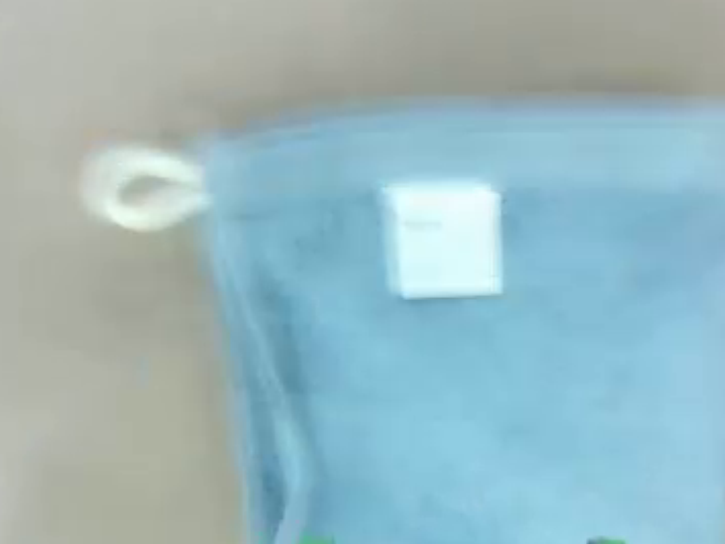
Operator: The spot at pixel [575, 135] — depth?
A) 0.212 metres
B) 0.374 metres
Robot: A
Operator: What's the spatial distance between the spot at pixel [455, 7] and the spot at pixel [369, 190]?
A) 0.032 metres
B) 0.065 metres
Robot: B
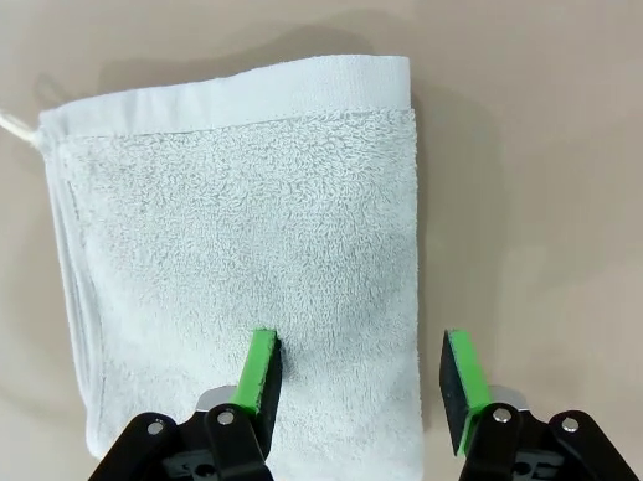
Operator: The spot at pixel [371, 288] — depth?
A) 0.239 metres
B) 0.090 metres
C) 0.388 metres
D) 0.147 metres
Robot: D
Operator: What's the spatial distance between the spot at pixel [3, 198] and the spot at pixel [350, 102]?
A) 0.477 metres
B) 0.220 metres
Robot: B
